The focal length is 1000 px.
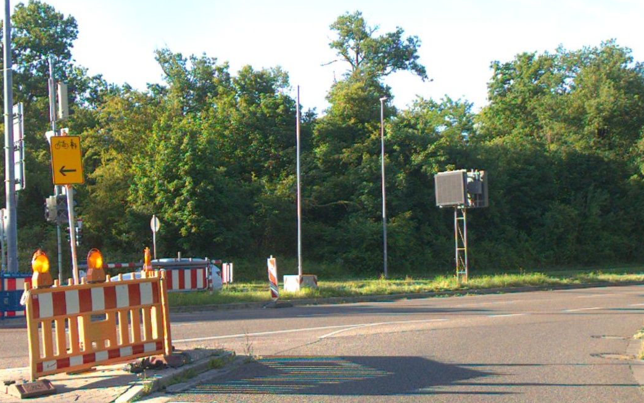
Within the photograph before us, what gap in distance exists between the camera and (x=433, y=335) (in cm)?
1747

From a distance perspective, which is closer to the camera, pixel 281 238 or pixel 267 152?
pixel 281 238

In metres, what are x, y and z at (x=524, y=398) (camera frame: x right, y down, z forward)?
(2.10, 1.95, 10.44)

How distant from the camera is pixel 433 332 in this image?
1813 centimetres

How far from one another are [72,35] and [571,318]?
60237 millimetres

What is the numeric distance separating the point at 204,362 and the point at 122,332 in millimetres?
7387

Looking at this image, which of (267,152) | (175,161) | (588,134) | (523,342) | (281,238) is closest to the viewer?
(523,342)

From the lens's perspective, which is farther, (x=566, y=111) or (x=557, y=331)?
(x=566, y=111)

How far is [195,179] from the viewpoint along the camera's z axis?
55064 millimetres

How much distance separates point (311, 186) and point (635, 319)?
142ft

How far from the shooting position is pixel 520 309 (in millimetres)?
24993

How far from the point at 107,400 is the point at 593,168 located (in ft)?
234

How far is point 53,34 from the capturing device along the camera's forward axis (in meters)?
77.1

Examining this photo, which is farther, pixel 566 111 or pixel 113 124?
pixel 566 111

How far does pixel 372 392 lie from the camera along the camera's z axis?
10622mm

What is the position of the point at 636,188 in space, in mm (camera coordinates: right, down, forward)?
(23008, -890, 74924)

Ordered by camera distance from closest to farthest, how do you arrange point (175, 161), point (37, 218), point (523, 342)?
point (523, 342) → point (175, 161) → point (37, 218)

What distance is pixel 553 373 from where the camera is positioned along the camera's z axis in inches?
490

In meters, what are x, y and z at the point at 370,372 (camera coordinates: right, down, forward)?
(0.60, 2.02, 12.34)

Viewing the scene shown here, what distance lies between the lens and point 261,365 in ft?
42.4

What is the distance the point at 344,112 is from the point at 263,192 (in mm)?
7845

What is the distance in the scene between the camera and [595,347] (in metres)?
15.4

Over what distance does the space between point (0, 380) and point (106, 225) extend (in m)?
48.5
